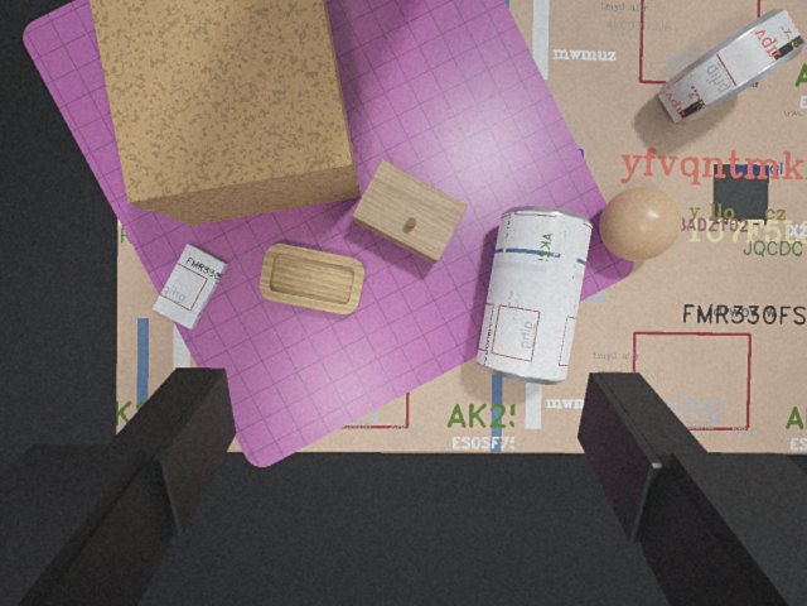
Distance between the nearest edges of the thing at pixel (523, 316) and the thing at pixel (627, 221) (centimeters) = 1.4
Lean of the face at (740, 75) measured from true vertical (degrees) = 56
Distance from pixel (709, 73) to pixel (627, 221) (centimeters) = 11.0
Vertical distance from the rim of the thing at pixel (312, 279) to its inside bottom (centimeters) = 0.8
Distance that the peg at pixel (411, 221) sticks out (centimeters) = 1.0
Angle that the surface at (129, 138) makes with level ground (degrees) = 0
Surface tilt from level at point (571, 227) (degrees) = 16
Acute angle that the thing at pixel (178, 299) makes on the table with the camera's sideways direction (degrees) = 62
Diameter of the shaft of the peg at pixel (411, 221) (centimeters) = 0.7
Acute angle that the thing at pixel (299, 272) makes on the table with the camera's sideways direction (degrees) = 11
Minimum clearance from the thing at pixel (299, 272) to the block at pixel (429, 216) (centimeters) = 2.6
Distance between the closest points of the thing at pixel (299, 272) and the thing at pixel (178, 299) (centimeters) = 3.1
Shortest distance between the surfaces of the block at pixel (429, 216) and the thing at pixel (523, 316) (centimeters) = 2.7
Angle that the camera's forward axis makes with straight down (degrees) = 2
